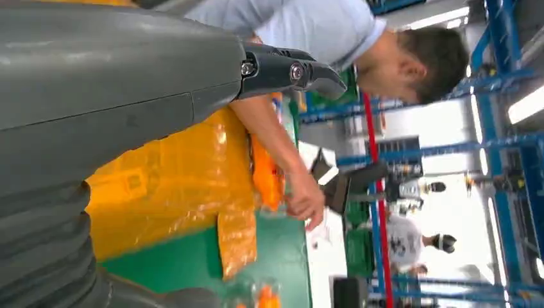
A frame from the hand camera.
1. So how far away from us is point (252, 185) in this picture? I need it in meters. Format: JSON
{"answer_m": 0.597}
